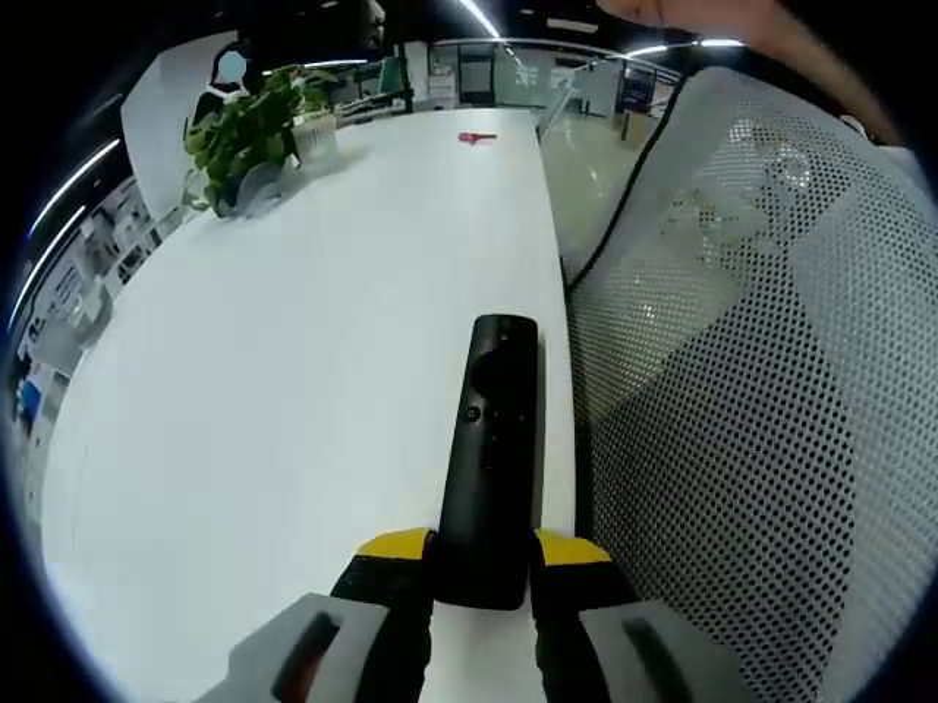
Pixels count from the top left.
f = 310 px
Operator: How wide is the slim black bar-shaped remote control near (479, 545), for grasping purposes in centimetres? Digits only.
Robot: 3.4
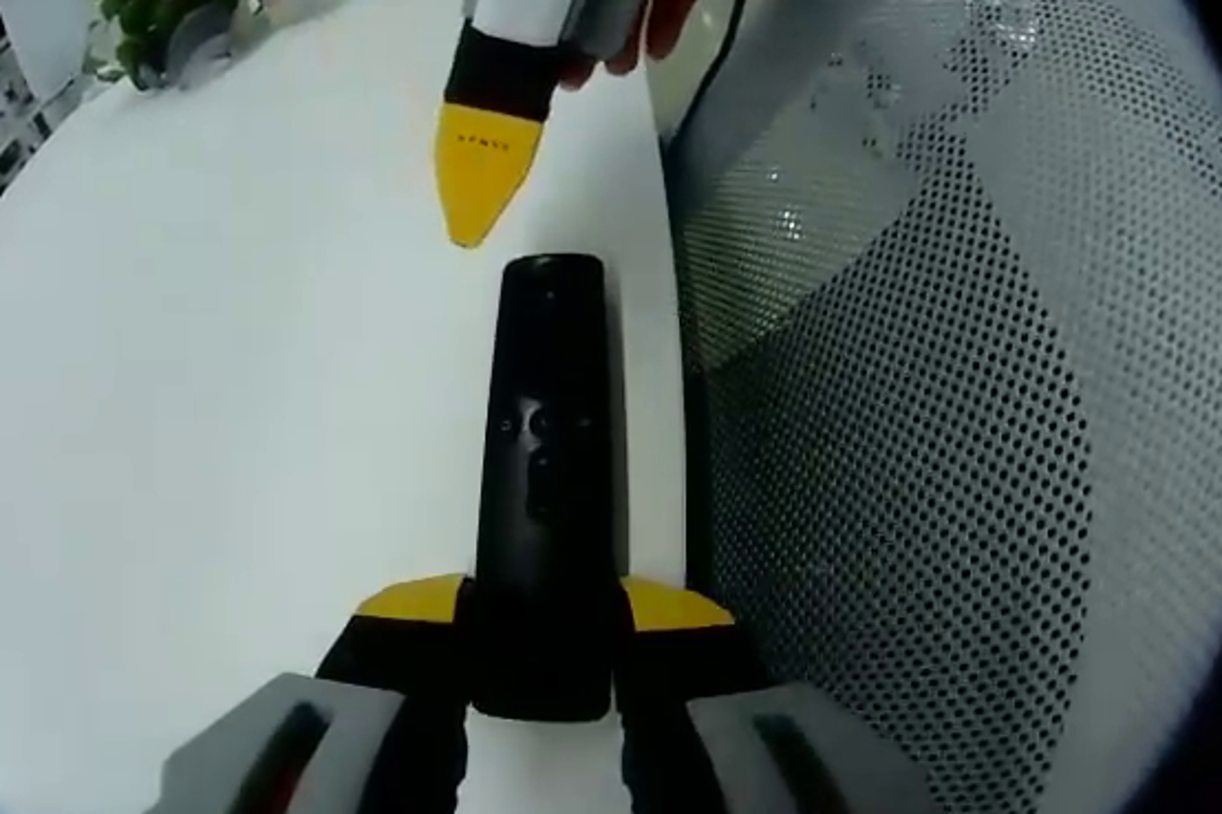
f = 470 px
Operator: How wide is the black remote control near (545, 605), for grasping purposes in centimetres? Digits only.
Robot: 3.5
